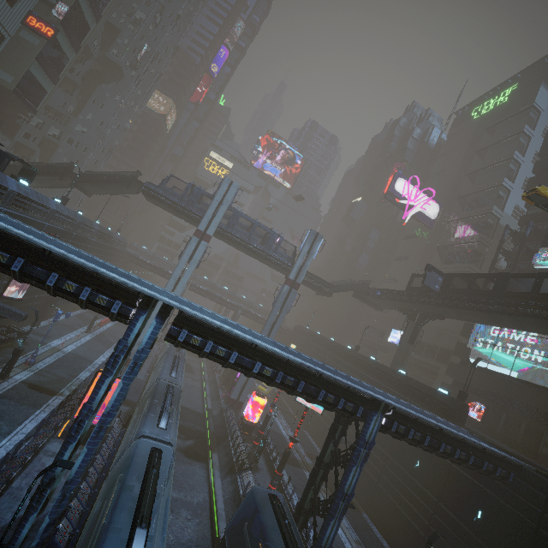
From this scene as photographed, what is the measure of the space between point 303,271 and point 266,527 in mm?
28931

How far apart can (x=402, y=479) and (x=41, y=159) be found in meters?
75.4

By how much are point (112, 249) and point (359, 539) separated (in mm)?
48882

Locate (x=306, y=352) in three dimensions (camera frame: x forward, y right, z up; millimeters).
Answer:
(53500, 6270, -15298)

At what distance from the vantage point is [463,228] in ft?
178

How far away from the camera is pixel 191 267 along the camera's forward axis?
3544cm

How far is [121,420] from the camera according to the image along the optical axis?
22.2 m

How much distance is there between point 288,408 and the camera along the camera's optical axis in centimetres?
4850

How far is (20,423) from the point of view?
1802cm

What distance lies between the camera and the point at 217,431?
30.7 metres

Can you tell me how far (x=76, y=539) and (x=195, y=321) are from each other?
10786 mm

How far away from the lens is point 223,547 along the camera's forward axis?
47.0 feet

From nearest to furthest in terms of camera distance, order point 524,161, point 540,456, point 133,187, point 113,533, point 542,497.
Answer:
point 113,533 < point 542,497 < point 540,456 < point 133,187 < point 524,161

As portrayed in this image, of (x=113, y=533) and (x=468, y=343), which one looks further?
(x=468, y=343)

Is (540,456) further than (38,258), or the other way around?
(540,456)

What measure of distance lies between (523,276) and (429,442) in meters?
19.0

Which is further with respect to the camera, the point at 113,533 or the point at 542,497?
the point at 542,497

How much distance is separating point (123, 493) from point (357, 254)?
248 ft

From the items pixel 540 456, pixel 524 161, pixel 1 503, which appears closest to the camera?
pixel 1 503

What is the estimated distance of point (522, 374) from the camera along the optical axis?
30.2m

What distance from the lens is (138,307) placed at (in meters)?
12.5

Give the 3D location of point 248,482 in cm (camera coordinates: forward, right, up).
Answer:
(2134, -197, -1624)

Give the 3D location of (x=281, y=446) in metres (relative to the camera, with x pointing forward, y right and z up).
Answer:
(32.75, 0.87, -20.62)
